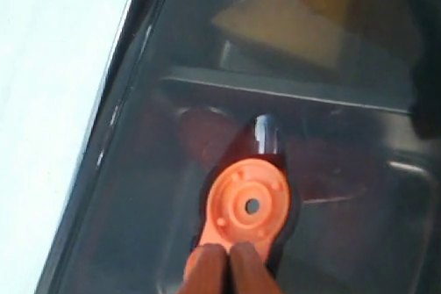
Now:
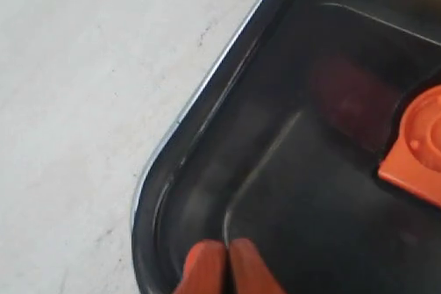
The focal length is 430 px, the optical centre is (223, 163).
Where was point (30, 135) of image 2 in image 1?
[24, 277]
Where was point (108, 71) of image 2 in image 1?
[64, 202]
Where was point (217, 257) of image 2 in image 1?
on the gripper
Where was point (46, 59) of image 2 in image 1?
[19, 210]
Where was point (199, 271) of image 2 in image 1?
on the gripper
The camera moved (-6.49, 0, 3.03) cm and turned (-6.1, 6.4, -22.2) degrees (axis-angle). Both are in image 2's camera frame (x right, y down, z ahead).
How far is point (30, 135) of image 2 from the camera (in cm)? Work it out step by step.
Same point in image 1: (24, 277)
Lens distortion: small
Corrected for the turn = (24, 277) rotated by (6.1, -6.4, 22.2) degrees = (-55, 139)
Shift in x = -55 - 30 = -85 px
Pixels from centre = -55 - 223 = -278 px
Depth = (focal length × move right - pixels from centre × move ahead) / shift = (430 × (-6.49) - (-278) × 3.03) / (-85) = (-2790.7 - (-842.34)) / (-85) = -1948.36 / (-85) = 22.9 cm
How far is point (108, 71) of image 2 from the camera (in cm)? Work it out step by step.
Same point in image 1: (64, 202)
Lens distortion: small
Corrected for the turn = (64, 202) rotated by (6.1, -6.4, 22.2) degrees = (13, 82)
Shift in x = 13 - 108 = -95 px
Pixels from centre = 13 - 223 = -210 px
Depth = (focal length × move right - pixels from centre × move ahead) / shift = (430 × (-6.49) - (-210) × 3.03) / (-95) = (-2790.7 - (-636.3)) / (-95) = -2154.4 / (-95) = 22.7 cm
